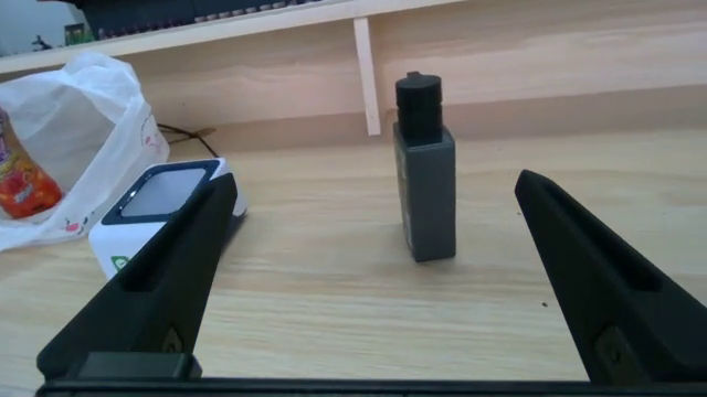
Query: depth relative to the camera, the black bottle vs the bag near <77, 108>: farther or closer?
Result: closer
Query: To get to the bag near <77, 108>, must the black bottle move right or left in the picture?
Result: left
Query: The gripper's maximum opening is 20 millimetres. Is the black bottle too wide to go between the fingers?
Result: Yep.
